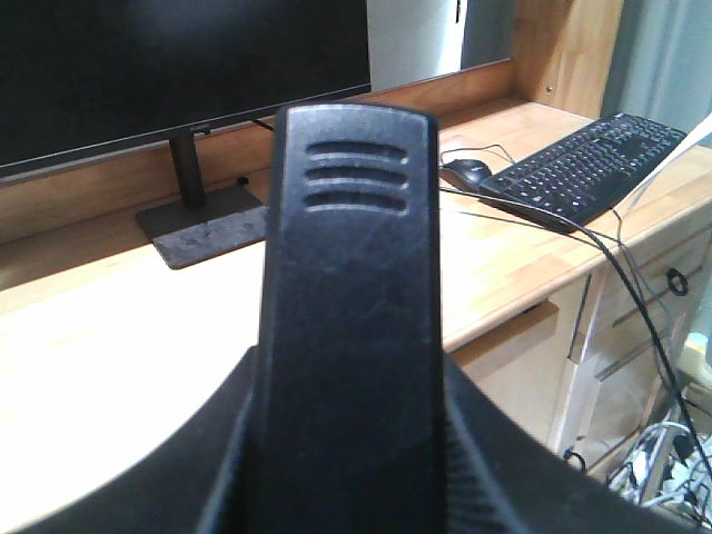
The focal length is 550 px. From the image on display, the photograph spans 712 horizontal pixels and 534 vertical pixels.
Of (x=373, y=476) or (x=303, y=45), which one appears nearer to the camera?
(x=373, y=476)

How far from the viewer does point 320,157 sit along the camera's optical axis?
0.352ft

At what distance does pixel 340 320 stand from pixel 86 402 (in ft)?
1.603

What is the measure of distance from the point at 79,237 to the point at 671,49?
1374 mm

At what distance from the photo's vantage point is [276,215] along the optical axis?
103mm

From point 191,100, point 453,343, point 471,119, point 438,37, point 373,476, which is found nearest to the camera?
point 373,476

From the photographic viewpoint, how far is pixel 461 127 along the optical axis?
1095 mm

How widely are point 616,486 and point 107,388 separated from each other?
3.496 ft

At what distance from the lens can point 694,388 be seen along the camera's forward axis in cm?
124.1

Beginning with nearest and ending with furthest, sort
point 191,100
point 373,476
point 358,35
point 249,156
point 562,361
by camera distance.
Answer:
point 373,476, point 191,100, point 358,35, point 562,361, point 249,156

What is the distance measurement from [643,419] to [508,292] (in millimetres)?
773

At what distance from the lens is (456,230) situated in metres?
0.744

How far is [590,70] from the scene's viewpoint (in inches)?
42.30

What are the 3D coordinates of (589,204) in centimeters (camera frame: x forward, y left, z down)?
(75.7, -34.1, -5.5)

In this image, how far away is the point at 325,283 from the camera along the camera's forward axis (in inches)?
3.90

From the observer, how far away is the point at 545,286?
0.637m

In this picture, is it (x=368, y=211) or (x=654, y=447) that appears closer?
(x=368, y=211)

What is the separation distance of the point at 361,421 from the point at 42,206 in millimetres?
813

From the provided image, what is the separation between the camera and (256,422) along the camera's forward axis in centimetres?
8.4

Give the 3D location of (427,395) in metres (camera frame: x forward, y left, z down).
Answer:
(0.087, -0.014, 0.024)

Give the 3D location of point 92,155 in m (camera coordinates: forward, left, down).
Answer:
(0.625, 0.282, -0.101)

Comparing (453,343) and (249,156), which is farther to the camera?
(249,156)

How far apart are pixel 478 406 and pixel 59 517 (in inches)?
2.37
